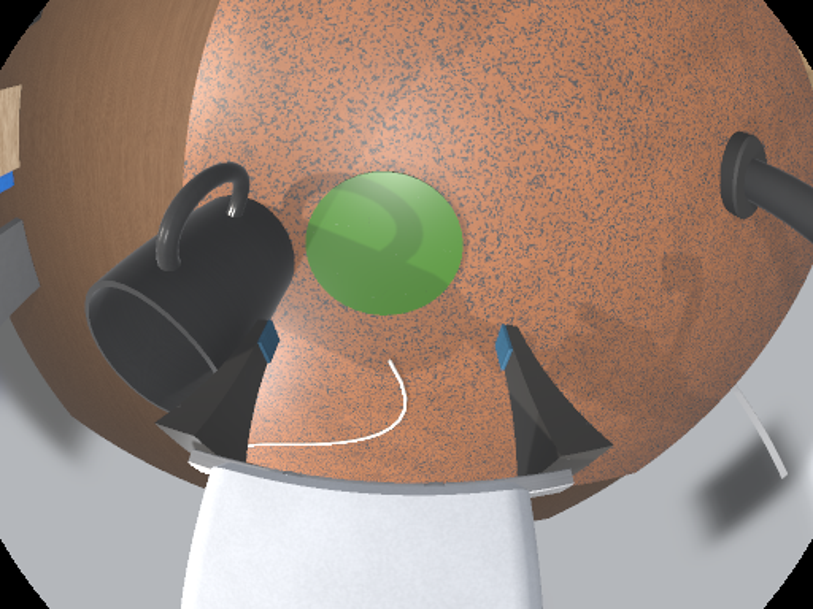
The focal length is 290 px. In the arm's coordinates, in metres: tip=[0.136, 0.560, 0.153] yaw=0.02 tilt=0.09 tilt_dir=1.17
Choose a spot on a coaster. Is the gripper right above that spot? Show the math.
Coaster: pixel (385, 243)
Where the gripper would land: (388, 254)
Gap right in the picture ≈ -0.002 m
Gap up in the picture ≈ 0.008 m
Picture right, in the arm's axes = (cos(yaw), sin(yaw)) = (cos(0.02), sin(0.02)) = (1.000, 0.020)
Picture up, in the arm's axes = (-sin(yaw), cos(yaw)) = (-0.020, 1.000)
Move = gap right · picture right + gap up · picture up = -0.002 · (1.000, 0.020) + 0.008 · (-0.020, 1.000) = (-0.002, 0.008) m
Goal = tip + move = (0.136, 0.560) + (-0.002, 0.008) = (0.134, 0.568) m
Distance to move = √((-0.002)² + 0.008²) = 0.008 m
Lined up (within 0.02 m)? 0.008 < 0.02, so yes
